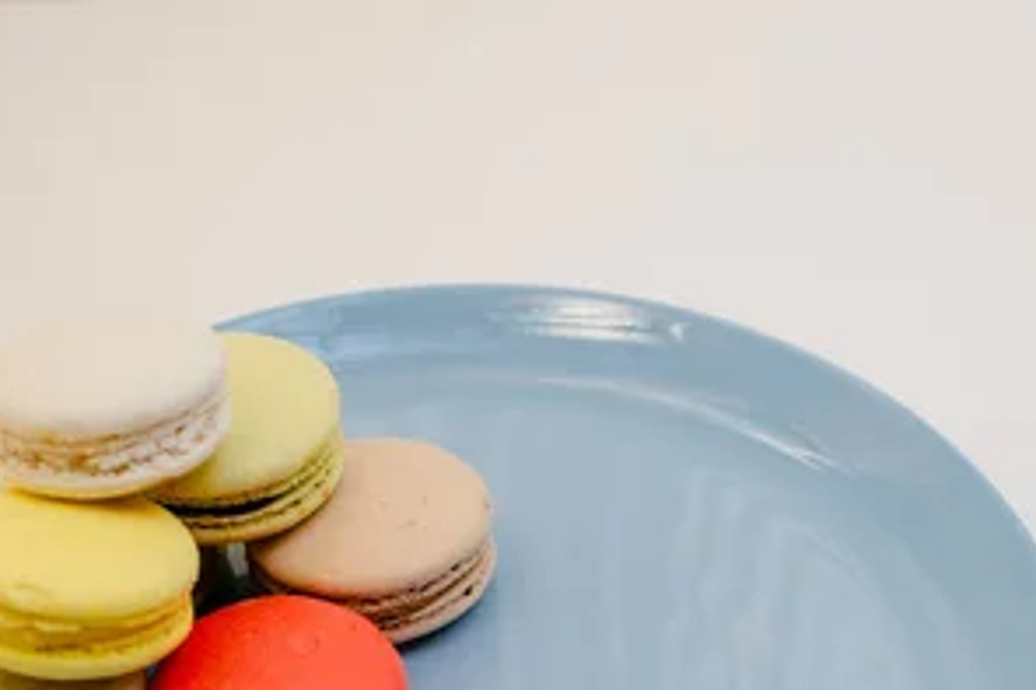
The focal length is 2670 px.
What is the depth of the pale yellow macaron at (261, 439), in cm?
48.2
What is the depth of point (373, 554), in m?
0.49
